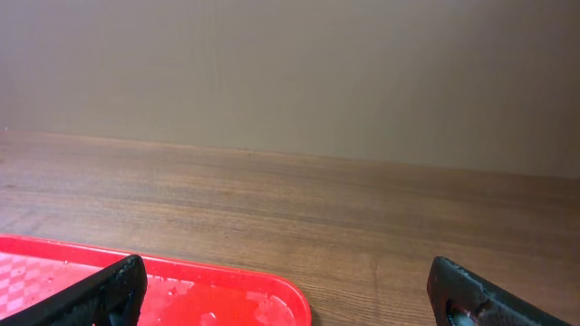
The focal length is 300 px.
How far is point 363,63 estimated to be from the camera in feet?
1.77

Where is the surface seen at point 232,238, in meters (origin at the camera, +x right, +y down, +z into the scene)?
(-0.071, 0.100, 0.382)

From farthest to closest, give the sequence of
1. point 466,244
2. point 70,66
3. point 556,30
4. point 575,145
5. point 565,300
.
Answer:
point 70,66 → point 575,145 → point 556,30 → point 466,244 → point 565,300

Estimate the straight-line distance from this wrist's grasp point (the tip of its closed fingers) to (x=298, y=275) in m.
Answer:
0.25

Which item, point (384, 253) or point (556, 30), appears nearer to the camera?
point (384, 253)

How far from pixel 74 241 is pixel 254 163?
1.022 feet

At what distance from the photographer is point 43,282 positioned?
30.1cm

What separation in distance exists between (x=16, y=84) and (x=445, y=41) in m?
0.89

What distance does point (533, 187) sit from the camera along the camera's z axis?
0.54 metres

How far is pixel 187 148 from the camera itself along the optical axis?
24.94 inches

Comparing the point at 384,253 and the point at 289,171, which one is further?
the point at 289,171

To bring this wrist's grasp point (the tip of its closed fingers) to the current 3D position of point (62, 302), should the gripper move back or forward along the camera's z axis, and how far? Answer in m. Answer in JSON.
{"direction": "back", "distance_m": 0.032}

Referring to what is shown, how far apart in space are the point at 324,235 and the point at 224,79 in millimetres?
371

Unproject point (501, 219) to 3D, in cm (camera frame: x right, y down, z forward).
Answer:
(32.6, 8.8, 44.2)

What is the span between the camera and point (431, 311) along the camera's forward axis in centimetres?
29.5

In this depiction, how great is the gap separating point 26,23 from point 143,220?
0.52 metres

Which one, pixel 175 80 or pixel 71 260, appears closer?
pixel 71 260

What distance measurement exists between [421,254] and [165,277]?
30.5 cm

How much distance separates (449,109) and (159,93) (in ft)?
1.90

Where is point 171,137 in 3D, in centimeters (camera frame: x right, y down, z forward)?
(-25.8, -5.5, 65.5)

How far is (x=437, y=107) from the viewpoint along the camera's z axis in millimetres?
556

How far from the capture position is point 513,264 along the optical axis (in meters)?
0.36

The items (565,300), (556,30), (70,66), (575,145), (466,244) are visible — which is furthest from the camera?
(70,66)

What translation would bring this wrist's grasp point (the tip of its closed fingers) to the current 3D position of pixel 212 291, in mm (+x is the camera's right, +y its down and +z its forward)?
(-77, 98, 207)

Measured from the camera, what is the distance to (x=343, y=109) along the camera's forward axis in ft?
1.90

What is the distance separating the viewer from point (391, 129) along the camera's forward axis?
0.59 metres

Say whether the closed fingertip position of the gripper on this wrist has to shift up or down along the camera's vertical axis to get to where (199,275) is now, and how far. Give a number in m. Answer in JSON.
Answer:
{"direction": "down", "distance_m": 0.086}
